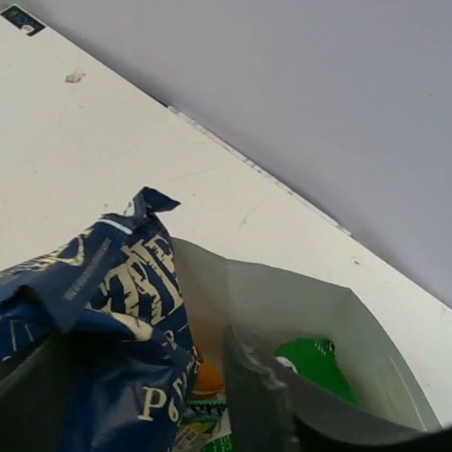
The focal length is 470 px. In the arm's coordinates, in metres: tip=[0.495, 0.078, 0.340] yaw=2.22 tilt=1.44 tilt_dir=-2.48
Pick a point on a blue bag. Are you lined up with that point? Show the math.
Blue bag: at (111, 288)
Going straight down, the gripper lands at: (149, 338)
Offset right in the image: about -0.012 m
Offset up in the image: about 0.015 m
Image right, in the arm's axes = (cos(yaw), sin(yaw)) = (cos(2.22), sin(2.22)) = (-0.605, 0.797)
Image up, in the arm's axes = (-sin(yaw), cos(yaw)) = (-0.797, -0.605)
Move = offset right * image right + offset up * image up = -0.012 * (-0.605, 0.797) + 0.015 * (-0.797, -0.605) = (-0.005, -0.019) m
Target = tip + move = (0.495, 0.078) + (-0.005, -0.019) = (0.490, 0.059) m
Distance to move = sqrt((-0.005)^2 + (-0.019)^2) = 0.01965 m
Lined up (within 0.02 m)? 0.01965 < 0.02, so yes
